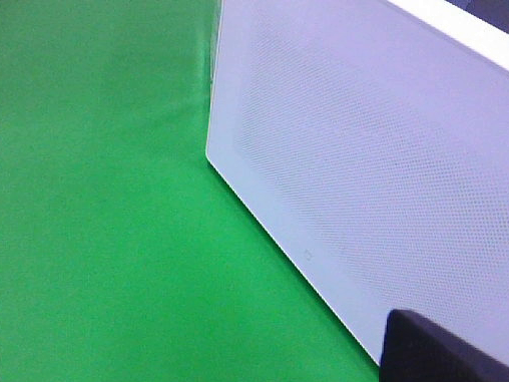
how far left-right is the green cloth at 57,203 relative to the hand
a. left: 12.3 cm
b. right: 12.3 cm
a

Tell me the distance from the viewpoint to the green cloth at 57,203.
a. 46.8 cm
b. 71.7 cm
a

